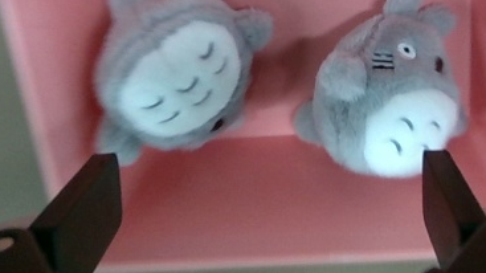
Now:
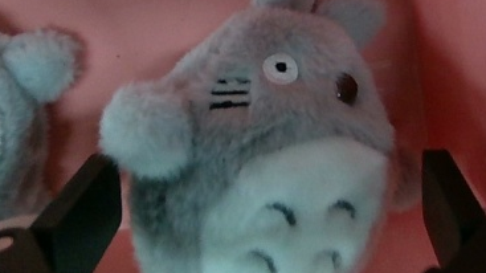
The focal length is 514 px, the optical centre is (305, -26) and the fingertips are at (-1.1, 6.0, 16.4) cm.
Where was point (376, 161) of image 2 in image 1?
[451, 104]
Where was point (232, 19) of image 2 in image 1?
[376, 19]
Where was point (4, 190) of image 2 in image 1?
[239, 97]
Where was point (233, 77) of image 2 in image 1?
[383, 53]
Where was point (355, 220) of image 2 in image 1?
[439, 131]
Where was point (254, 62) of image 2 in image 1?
[394, 46]
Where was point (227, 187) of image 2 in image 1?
[382, 107]
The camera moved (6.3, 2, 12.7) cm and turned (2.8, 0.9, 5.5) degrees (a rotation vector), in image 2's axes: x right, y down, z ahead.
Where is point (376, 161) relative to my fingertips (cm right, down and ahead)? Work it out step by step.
Match in image 1: (451, 104)
Lens distortion: small
With the camera's turn undone = (451, 104) rotated by (-2.8, -0.9, -5.5) degrees = (457, 116)
Parallax in x = 457 - 376 = 81 px
Pixels from centre = 457 - 305 = 152 px
Depth = (focal length * move right - pixels from centre * move ahead) / parallax = (514 * 6.3 - 152 * 12.7) / 81 = (3238.2 - 1930.4) / 81 = 1307.8 / 81 = 16.1 cm
Right of the camera = (x - centre x) * depth / focal length = (376 - 305) * 16.1 / 514 = 2.2 cm
Down from the camera = (y - centre y) * depth / focal length = (161 - (-26)) * 16.1 / 514 = 5.9 cm
From the fingertips = (right, down, depth) - fingertips = (2.2, 5.9, 16.1) - (-1.1, 6.0, 16.4) = (3.3, -0.1, -0.3) cm
Is that point where the fingertips would close? maybe
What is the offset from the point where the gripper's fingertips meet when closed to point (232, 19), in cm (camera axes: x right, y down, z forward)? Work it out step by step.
Match in image 1: (376, 19)
Lens distortion: small
With the camera's turn undone = (376, 19) rotated by (-2.8, -0.9, -5.5) degrees = (373, 38)
Parallax in x = 373 - 232 = 141 px
Pixels from centre = 373 - 305 = 68 px
Depth = (focal length * move right - pixels from centre * move ahead) / parallax = (514 * 6.3 - 68 * 12.7) / 141 = (3238.2 - 863.6) / 141 = 2374.6 / 141 = 16.8 cm
Right of the camera = (x - centre x) * depth / focal length = (232 - 305) * 16.8 / 514 = -2.4 cm
Down from the camera = (y - centre y) * depth / focal length = (19 - (-26)) * 16.8 / 514 = 1.5 cm
From the fingertips = (right, down, depth) - fingertips = (-2.4, 1.5, 16.8) - (-1.1, 6.0, 16.4) = (-1.3, -4.5, 0.4) cm
Is that point where the fingertips would close? no
